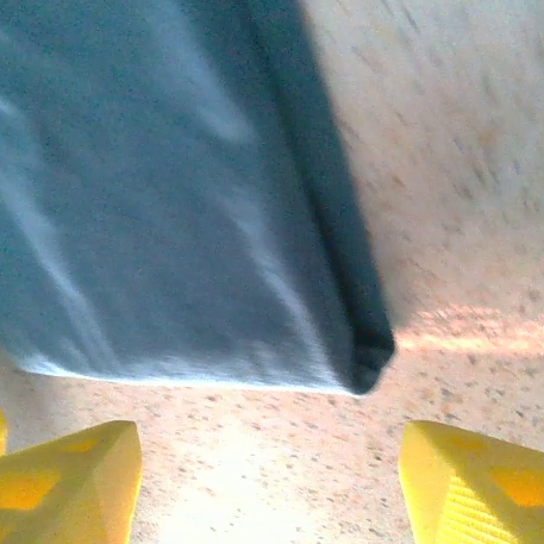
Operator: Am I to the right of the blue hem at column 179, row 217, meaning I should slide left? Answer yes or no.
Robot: yes
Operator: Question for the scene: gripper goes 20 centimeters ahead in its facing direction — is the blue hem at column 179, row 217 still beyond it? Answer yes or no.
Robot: no
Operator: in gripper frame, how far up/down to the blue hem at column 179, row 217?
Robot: up 2.2 centimeters
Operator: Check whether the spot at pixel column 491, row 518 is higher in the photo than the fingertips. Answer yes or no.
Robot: no
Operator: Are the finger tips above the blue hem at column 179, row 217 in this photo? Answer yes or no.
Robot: no
